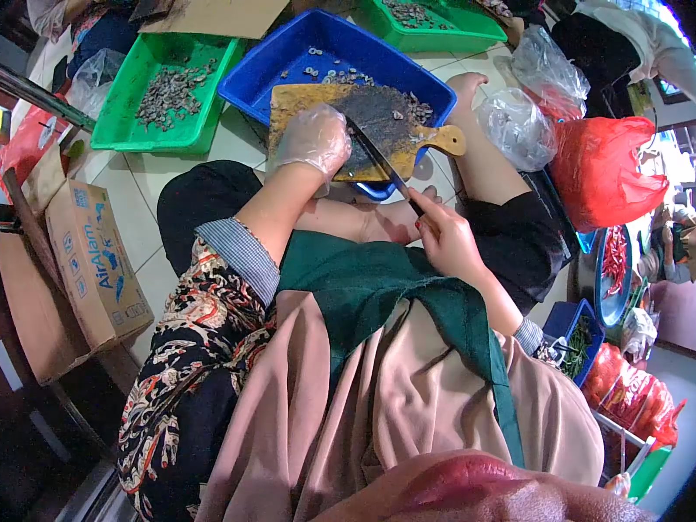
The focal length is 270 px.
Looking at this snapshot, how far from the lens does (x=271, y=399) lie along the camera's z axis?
0.448 ft

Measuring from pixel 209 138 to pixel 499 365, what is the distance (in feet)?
2.054

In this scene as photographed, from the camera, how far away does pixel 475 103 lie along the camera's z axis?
1.918 ft

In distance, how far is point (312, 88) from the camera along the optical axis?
38.8cm

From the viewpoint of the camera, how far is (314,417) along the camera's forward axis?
0.457ft

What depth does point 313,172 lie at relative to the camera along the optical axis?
0.319 m

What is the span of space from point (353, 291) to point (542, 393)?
20.5cm

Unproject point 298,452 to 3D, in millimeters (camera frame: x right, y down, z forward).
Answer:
(-25, 104, 117)

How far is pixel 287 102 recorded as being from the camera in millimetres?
386

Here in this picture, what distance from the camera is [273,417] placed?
12.8cm

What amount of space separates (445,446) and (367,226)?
1.297ft

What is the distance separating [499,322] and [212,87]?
0.610 metres

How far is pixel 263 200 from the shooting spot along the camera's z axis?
1.002ft

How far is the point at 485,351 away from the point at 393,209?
0.370 metres

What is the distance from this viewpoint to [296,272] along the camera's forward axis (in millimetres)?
389

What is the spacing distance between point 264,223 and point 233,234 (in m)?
0.040

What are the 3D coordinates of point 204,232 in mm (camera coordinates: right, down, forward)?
(-176, -35, 296)

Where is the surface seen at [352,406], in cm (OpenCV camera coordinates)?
(0.4, 9.6, 15.9)
